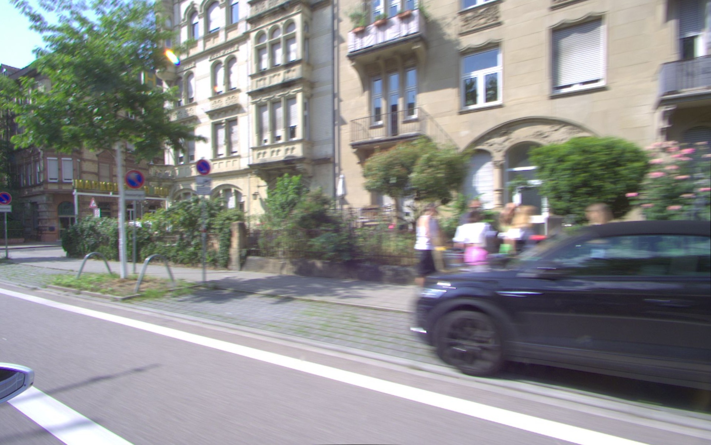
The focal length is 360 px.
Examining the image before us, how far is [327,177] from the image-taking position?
17203 mm

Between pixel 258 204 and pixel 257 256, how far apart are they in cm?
811

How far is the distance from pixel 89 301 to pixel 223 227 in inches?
197

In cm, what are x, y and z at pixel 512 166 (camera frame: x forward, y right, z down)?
(1336, 576, -221)

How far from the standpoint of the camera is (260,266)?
11.5 meters

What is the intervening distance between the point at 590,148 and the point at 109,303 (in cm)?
1139

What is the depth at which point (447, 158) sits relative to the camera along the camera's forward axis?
348 inches

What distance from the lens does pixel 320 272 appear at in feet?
33.5

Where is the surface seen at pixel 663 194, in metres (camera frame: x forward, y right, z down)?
(7.43, 6.28, -0.69)

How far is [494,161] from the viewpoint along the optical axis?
44.1 ft

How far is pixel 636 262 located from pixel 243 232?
1046 cm

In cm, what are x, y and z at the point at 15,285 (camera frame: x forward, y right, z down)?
(1016, -951, 151)

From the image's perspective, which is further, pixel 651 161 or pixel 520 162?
pixel 520 162

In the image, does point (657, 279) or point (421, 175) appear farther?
point (421, 175)

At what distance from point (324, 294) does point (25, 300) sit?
653 cm

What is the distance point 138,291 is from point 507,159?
12.4 m

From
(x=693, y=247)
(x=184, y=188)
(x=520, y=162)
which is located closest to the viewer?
(x=693, y=247)

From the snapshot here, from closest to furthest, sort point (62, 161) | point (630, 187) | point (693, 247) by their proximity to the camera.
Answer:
point (693, 247) < point (630, 187) < point (62, 161)

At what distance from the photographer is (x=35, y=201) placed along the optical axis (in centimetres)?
3706

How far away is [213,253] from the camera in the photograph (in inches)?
503

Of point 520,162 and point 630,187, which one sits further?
point 520,162

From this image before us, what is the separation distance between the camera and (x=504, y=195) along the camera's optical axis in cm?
1341

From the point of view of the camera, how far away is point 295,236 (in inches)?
432
